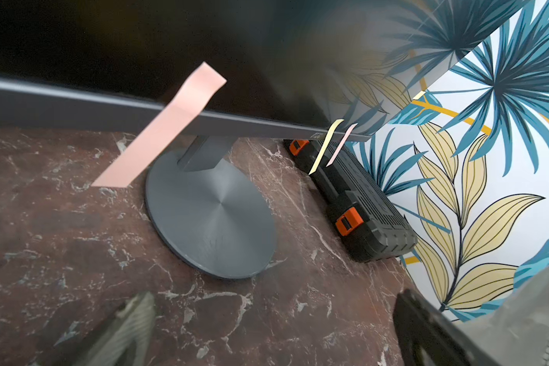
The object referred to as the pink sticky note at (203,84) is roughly 75 mm long.
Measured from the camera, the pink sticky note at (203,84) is 118 mm away.
